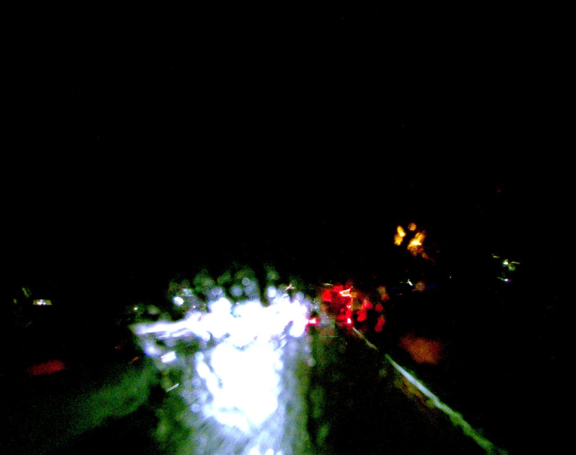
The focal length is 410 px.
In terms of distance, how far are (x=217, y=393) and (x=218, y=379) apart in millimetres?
1418

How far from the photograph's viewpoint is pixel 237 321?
1763 cm

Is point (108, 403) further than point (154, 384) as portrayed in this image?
No

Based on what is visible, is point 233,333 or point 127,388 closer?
point 127,388

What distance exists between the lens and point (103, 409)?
4025mm

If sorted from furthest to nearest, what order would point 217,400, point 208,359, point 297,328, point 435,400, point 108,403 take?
point 297,328 → point 208,359 → point 217,400 → point 435,400 → point 108,403

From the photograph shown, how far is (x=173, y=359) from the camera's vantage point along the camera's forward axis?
228 inches

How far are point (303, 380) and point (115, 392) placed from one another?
13.9ft

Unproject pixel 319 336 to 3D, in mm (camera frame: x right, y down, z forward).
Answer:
(1088, 3668, 13393)

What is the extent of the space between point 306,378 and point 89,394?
4.92 meters

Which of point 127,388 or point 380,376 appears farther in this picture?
point 380,376

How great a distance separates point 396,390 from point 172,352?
3.85m

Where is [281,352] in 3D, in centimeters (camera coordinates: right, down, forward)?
(-21, 395, 1255)

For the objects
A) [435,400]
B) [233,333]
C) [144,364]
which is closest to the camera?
[144,364]

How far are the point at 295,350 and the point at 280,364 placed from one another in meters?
3.08

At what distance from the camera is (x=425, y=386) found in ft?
20.9

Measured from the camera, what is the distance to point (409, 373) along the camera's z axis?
766cm

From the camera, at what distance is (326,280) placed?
44.9ft

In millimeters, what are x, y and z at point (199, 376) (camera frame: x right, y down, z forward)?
(-1963, 3254, 8742)

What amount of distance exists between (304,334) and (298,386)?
6269mm

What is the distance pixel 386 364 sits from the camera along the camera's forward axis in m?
9.36

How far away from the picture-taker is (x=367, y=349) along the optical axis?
42.4ft

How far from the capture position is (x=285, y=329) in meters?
13.5
